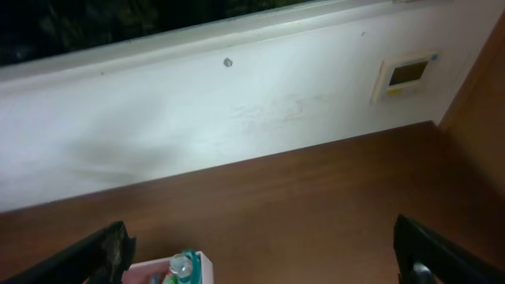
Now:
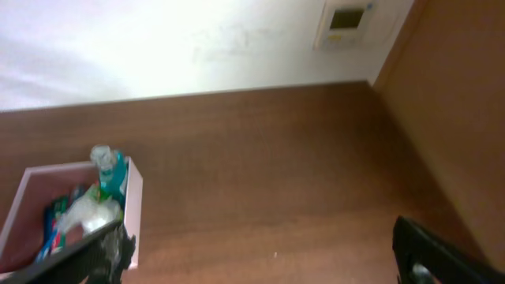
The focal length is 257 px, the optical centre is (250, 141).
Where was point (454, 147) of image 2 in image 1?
out of view
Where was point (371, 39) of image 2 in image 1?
[436, 84]
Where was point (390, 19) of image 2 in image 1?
[458, 62]
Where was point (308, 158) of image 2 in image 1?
[382, 227]
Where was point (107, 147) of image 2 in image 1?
[184, 257]
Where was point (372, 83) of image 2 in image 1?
[437, 122]
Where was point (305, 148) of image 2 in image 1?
[376, 215]
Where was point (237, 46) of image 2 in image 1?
[291, 113]
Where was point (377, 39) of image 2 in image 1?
[443, 82]
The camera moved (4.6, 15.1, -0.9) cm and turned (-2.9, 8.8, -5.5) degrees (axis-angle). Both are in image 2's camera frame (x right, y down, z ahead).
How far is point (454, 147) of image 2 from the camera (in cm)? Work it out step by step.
Match in image 1: out of view, so can't triangulate
Depth by eye ≈ 60.9 cm
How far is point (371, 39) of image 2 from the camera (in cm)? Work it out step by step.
Match in image 1: (436, 84)
Lens distortion: small
Without the rotation = (436, 84) rotated by (2.9, -8.8, 5.5) degrees = (388, 91)
Shift in y = 91 - 39 = 52 px
Pixels from centre = 91 - 141 = -50 px
Depth = (focal length × move down - pixels from centre × move ahead) / shift = (257 × 15.1 - (-50) × (-0.9)) / 52 = (3880.7 - 45) / 52 = 3835.7 / 52 = 73.8 cm
